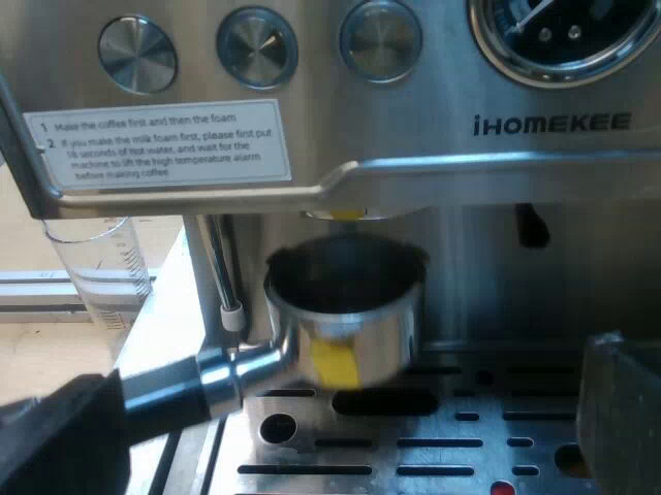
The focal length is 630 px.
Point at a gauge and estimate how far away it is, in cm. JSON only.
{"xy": [564, 31], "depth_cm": 15.6}
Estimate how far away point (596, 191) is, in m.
0.178
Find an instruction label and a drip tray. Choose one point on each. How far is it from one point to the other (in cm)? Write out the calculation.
Instruction label: pixel (160, 142), depth ~ 17.9 cm
Drip tray: pixel (434, 443), depth ~ 31.4 cm
Difference in the image plane ~ 15.8 cm
Depth difference = 31.4 - 17.9 = 13.5 cm
Total distance = sqrt(difference in the image plane**2 + depth difference**2) = sqrt(15.8**2 + 13.5**2) = 20.8 cm
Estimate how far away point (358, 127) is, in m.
0.173
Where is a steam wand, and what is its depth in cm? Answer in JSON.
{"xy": [219, 268], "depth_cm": 34.2}
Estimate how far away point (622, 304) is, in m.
0.341
